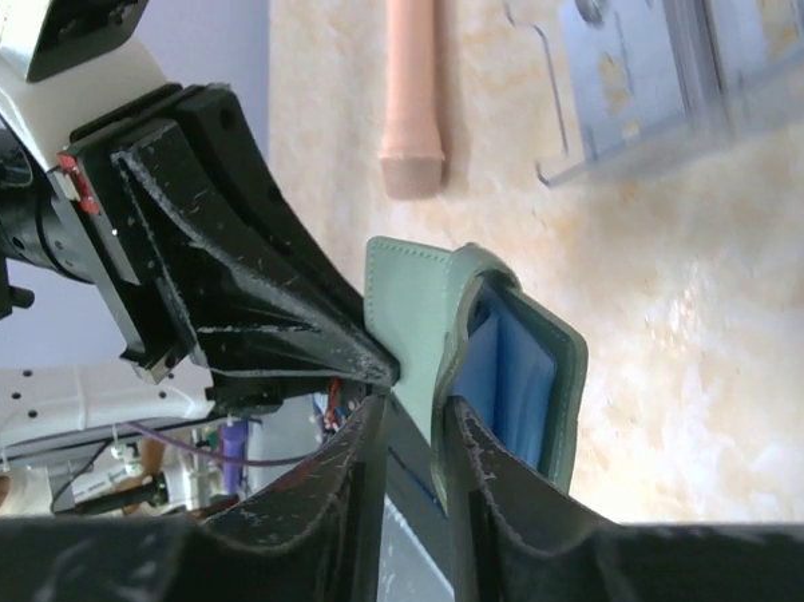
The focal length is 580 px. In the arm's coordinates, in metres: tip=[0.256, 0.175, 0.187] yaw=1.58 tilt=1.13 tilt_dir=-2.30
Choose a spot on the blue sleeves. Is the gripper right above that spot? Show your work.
Blue sleeves: at (506, 381)
Going straight down, the gripper lands at: (779, 326)
Gap right in the picture ~ 0.004 m
Gap up in the picture ~ 0.003 m
Picture right, in the arm's axes = (cos(yaw), sin(yaw)) = (cos(1.58), sin(1.58)) = (-0.009, 1.000)
Picture up, in the arm's axes = (-sin(yaw), cos(yaw)) = (-1.000, -0.009)
Move = gap right * picture right + gap up * picture up = 0.004 * (-0.009, 1.000) + 0.003 * (-1.000, -0.009) = (-0.003, 0.004) m
Goal = tip + move = (0.256, 0.175) + (-0.003, 0.004) = (0.253, 0.179) m
Distance to move = sqrt((-0.003)**2 + 0.004**2) = 0.005 m
Lined up (within 0.02 m)? 0.005 < 0.02, so yes
